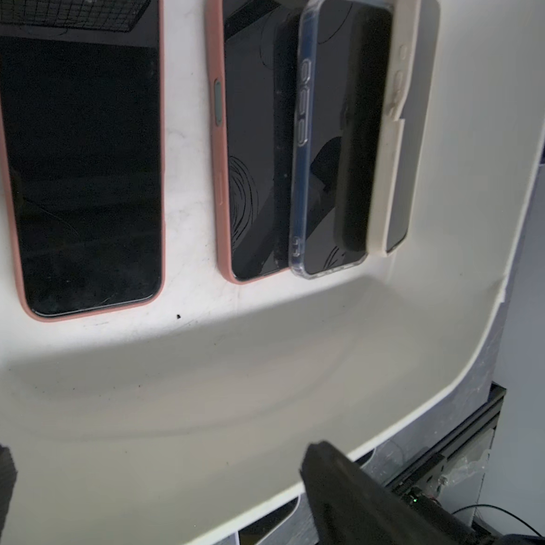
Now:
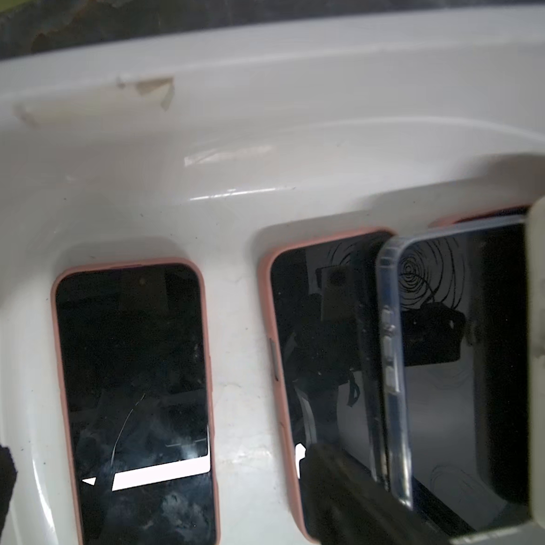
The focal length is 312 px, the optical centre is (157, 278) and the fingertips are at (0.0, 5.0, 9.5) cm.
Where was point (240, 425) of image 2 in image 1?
[182, 178]
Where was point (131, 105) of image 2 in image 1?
out of view
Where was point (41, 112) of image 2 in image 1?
out of view
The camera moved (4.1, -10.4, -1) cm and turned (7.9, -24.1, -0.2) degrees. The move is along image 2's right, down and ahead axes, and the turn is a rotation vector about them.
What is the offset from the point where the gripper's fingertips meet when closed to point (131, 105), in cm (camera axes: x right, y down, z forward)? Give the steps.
Same point in image 1: out of view, so can't triangulate
Estimated depth ≈ 8.7 cm
Right of the camera ≈ -0.7 cm
Down from the camera ≈ -4.6 cm
From the fingertips = (right, down, depth) - fingertips = (-0.7, -4.6, 8.7) - (0.0, 5.0, 9.5) = (-0.7, -9.6, -0.8) cm
Would closing now pinch that exact spot? no
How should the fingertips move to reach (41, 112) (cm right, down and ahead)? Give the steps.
Same point in image 1: out of view, so can't triangulate
Estimated depth ≈ 8.4 cm
Right of the camera ≈ -3.1 cm
Down from the camera ≈ -4.2 cm
From the fingertips = (right, down, depth) - fingertips = (-3.1, -4.2, 8.4) - (0.0, 5.0, 9.5) = (-3.1, -9.2, -1.1) cm
Would closing now pinch that exact spot? no
